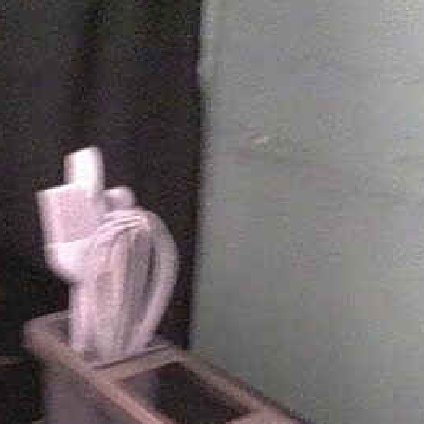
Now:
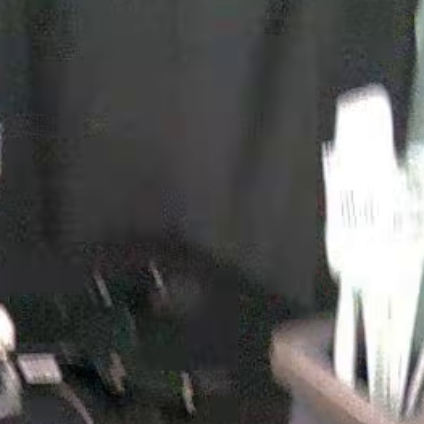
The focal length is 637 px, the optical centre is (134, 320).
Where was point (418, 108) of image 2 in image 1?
[205, 132]
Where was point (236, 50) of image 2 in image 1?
[51, 82]
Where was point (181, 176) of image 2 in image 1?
[9, 191]
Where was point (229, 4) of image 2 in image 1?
[42, 42]
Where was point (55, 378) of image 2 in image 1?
out of view
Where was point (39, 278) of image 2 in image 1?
out of view
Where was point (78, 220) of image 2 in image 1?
out of view
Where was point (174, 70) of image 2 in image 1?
out of view
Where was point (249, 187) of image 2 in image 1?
hidden
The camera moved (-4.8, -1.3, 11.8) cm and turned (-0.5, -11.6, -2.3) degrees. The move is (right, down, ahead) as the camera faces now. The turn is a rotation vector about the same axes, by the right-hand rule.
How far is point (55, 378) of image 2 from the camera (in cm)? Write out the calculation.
Same point in image 1: out of view, so can't triangulate
Depth ≈ 38.1 cm
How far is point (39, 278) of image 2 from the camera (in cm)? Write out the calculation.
Same point in image 1: out of view, so can't triangulate
Depth ≈ 76.2 cm
